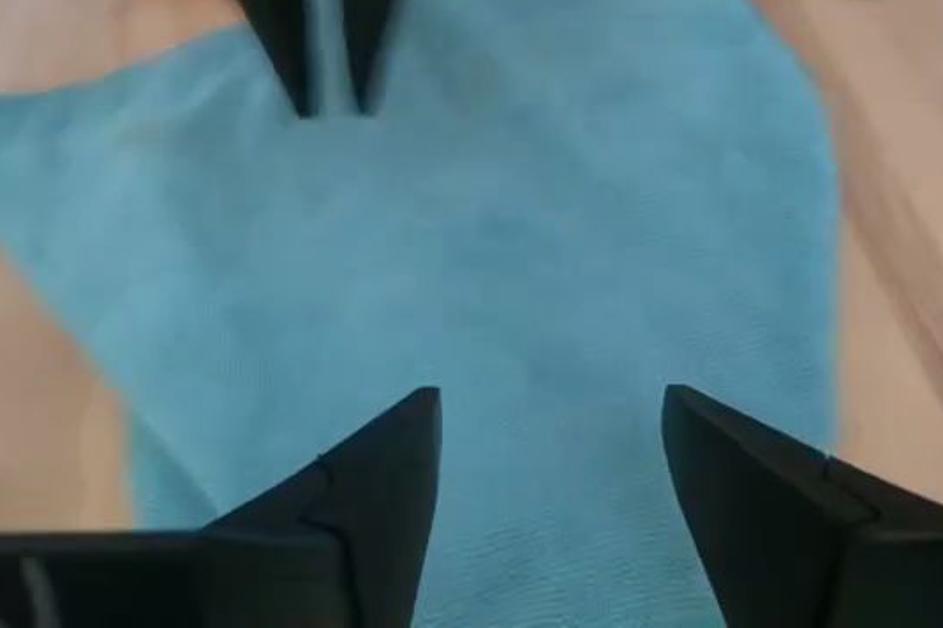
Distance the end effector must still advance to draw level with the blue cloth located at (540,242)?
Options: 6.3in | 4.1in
4.1in
